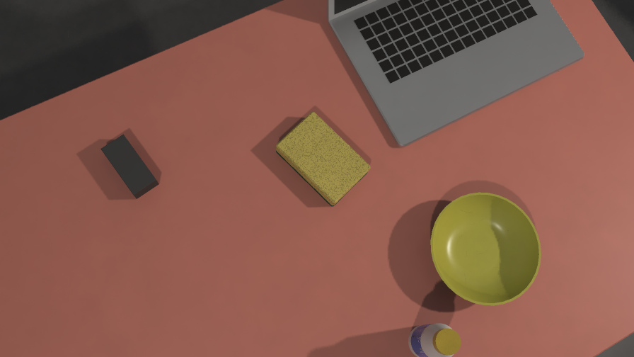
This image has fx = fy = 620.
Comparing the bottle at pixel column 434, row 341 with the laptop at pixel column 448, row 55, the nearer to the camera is the bottle.
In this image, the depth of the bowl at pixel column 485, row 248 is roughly 33.6 inches.
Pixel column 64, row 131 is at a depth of 33.3 inches.
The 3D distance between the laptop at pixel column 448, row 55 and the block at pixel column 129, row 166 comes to 19.0 inches.
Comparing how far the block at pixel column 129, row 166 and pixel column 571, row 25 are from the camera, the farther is pixel column 571, row 25.
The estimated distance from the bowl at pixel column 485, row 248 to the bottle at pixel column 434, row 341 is 7.5 inches.
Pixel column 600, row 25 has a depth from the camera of 38.0 inches.
